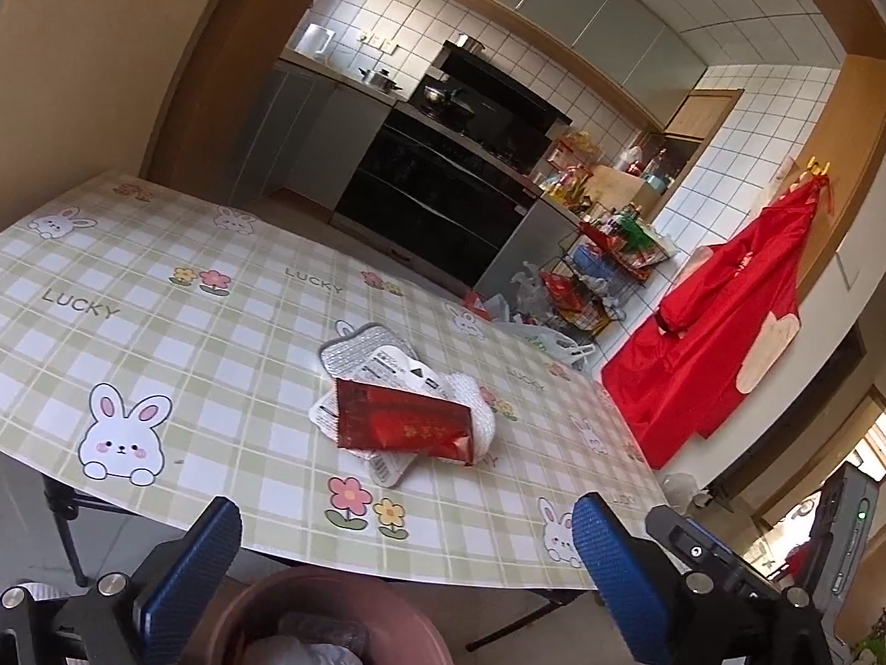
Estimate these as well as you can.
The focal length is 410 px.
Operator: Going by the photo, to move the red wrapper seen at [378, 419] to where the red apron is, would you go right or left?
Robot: Right
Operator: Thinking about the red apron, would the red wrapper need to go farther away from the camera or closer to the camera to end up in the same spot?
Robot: Farther
